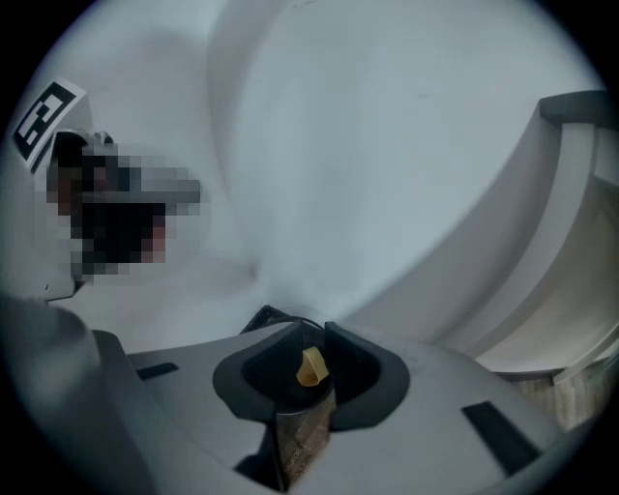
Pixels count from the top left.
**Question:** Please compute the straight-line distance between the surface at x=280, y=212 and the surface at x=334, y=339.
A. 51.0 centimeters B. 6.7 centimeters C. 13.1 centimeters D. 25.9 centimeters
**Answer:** D

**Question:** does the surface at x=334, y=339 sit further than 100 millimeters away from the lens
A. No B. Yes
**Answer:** A

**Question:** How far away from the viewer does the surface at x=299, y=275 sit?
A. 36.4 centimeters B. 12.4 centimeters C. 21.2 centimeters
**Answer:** A

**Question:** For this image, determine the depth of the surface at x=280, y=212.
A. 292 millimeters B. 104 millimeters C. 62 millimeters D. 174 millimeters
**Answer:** A

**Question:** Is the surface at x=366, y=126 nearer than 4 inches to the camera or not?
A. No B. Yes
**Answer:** A

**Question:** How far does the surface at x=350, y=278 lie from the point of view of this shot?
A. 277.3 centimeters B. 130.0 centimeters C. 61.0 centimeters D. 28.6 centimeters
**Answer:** D

